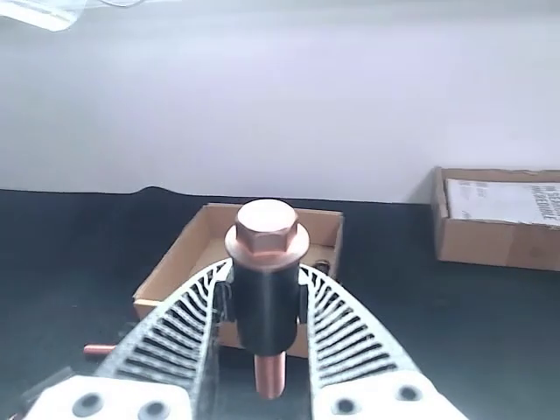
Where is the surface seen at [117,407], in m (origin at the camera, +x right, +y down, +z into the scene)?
(-0.031, 0.035, 0.071)

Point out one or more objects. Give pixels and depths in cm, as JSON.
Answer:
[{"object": "bolt", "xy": [264, 231], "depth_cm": 10.3}, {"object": "sleeve", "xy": [263, 306], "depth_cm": 11.6}]

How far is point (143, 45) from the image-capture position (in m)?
0.476

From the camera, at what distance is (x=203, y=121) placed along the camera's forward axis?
50.9 centimetres

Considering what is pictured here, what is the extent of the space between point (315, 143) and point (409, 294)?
21.4 cm

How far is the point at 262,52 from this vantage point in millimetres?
449

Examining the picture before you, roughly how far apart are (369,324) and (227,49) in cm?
42.6

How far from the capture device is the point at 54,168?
23.61 inches

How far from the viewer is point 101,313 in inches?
15.45

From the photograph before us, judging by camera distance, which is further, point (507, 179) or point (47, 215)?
point (47, 215)

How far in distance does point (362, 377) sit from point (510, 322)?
0.326m

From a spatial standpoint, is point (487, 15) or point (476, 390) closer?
point (476, 390)

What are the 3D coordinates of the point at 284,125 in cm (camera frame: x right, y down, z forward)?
(-0.7, -10.5, 48.9)

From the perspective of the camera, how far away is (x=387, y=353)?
0.296 ft

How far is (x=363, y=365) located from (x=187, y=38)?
46.0 cm

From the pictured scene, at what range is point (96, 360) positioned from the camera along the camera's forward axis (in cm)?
34.2

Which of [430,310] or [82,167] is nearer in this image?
[430,310]

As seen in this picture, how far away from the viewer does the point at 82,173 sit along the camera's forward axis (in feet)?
1.947
